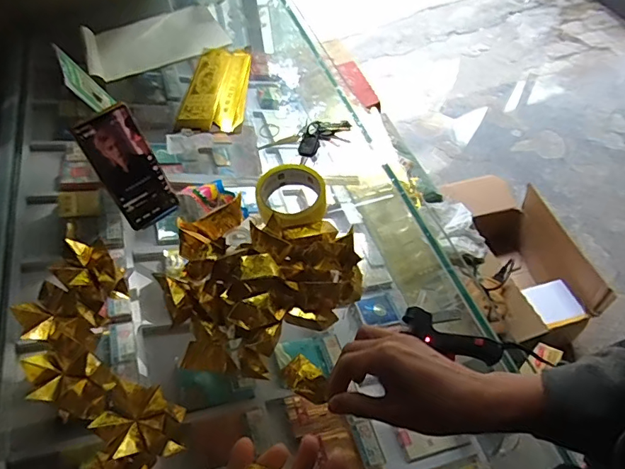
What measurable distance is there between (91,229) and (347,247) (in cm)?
39.5

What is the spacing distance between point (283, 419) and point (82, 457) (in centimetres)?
23.8

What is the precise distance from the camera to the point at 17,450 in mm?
498

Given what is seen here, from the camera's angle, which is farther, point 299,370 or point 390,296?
point 390,296

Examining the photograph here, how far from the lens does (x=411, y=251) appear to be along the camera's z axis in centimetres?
82.9

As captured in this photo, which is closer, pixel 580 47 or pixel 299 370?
pixel 299 370

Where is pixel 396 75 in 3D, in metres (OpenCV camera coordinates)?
(0.369, -0.697, 2.016)

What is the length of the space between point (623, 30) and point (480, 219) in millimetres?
1331

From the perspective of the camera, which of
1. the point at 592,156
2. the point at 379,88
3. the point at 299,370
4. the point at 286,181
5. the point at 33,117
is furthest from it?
the point at 379,88

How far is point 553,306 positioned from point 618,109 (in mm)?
1019

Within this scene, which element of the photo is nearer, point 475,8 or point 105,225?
point 105,225

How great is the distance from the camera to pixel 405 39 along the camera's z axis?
2.240 meters

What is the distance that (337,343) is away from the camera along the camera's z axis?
2.180ft

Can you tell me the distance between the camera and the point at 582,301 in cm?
123.2

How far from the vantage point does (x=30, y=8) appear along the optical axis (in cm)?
98.1

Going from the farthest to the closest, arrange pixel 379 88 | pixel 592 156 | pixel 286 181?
pixel 379 88
pixel 592 156
pixel 286 181

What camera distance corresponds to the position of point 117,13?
1050 mm

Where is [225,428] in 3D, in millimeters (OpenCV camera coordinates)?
(-109, 244, 572)

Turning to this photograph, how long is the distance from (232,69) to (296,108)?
221 mm

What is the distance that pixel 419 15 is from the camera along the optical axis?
227.3cm

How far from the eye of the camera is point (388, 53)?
2223 mm

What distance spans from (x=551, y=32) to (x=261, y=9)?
1.639 metres

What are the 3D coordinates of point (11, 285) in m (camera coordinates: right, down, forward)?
(-0.411, 0.070, 0.618)
